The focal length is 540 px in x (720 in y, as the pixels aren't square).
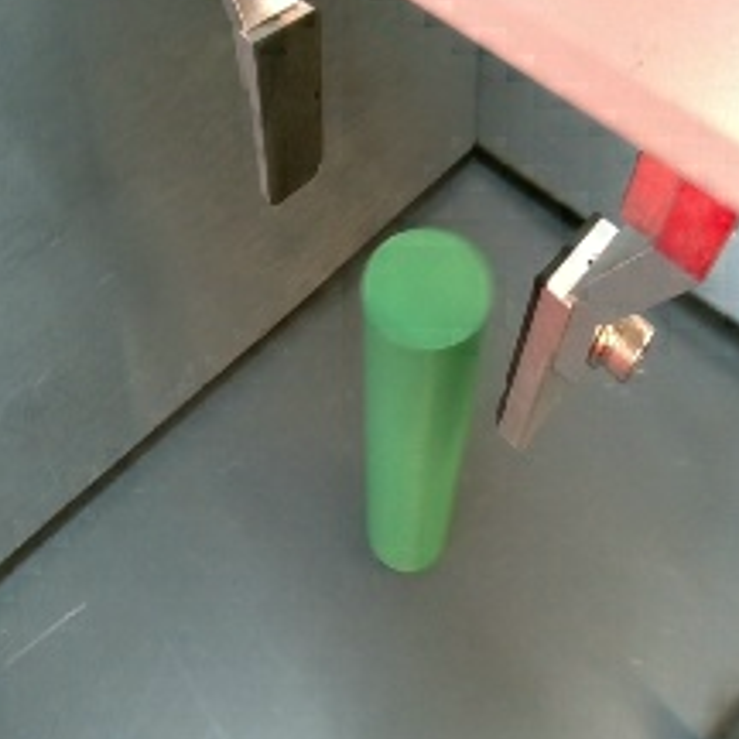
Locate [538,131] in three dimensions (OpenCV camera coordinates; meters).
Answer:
(0.094, -0.099, 0.302)

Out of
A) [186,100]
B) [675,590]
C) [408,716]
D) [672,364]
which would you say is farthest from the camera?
[672,364]

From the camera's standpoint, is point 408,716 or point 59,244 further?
point 59,244

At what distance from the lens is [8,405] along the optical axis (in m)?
0.199

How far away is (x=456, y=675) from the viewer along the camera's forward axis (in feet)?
0.617

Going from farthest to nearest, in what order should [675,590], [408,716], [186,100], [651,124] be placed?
[186,100] > [675,590] > [408,716] > [651,124]

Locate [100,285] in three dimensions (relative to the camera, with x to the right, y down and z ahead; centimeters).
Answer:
(-10.9, -2.5, 21.5)

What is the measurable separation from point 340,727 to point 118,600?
9.2 centimetres

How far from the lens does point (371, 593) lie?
0.662 ft

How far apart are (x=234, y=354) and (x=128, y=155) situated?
0.076m

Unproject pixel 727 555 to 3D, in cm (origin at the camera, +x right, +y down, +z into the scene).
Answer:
(14.0, 5.5, 20.9)

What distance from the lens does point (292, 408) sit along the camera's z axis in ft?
0.793

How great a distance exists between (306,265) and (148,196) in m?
0.076

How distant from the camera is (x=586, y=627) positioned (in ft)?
0.642

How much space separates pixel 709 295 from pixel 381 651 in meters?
0.202

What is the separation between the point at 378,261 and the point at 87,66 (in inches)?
5.95

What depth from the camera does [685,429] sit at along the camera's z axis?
0.236 metres

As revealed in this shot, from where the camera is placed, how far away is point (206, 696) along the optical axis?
0.605ft

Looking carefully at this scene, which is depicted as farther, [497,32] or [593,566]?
[593,566]

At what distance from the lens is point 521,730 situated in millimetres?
179

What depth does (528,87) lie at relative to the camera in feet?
0.997

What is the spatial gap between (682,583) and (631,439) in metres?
0.049

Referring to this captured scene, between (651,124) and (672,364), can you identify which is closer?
(651,124)
